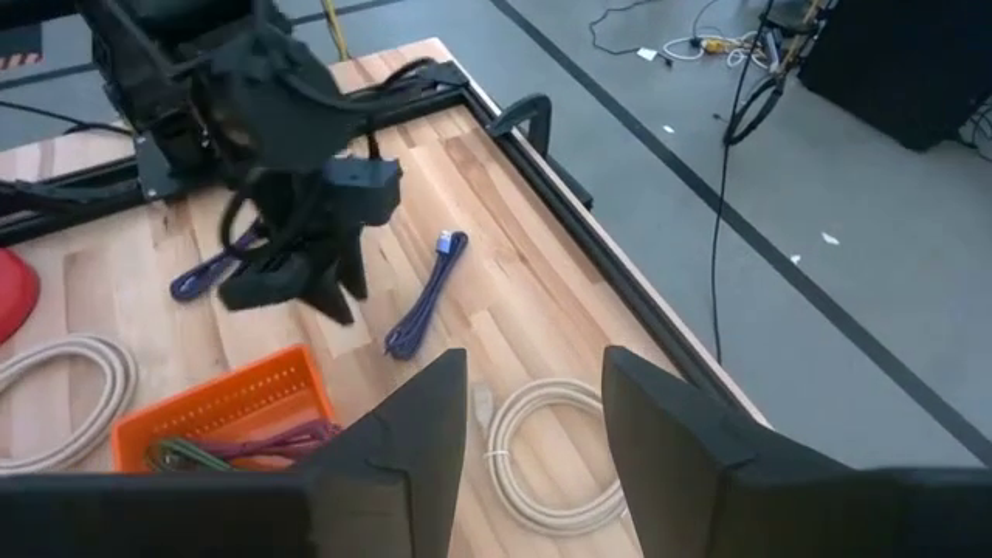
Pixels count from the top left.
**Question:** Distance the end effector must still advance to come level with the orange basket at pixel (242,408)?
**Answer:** 27.4 centimetres along the approach axis.

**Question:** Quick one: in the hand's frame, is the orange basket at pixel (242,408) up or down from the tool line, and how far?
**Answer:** It's 20.1 centimetres down in the gripper's frame.

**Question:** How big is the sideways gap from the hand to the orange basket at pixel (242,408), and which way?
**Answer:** That's 22.9 centimetres to the left.

